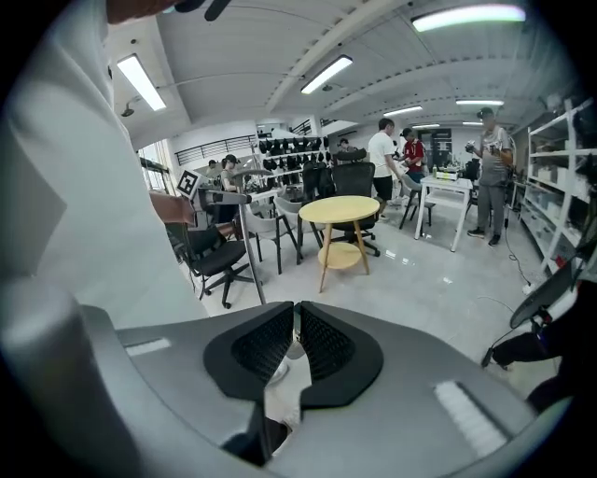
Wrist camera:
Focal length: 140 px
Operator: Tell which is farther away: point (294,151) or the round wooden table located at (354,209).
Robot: point (294,151)
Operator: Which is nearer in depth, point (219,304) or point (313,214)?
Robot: point (313,214)
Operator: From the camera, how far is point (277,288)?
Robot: ~1.33 m
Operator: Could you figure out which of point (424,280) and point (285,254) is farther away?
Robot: point (285,254)
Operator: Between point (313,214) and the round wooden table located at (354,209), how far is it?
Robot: ~0.27 m
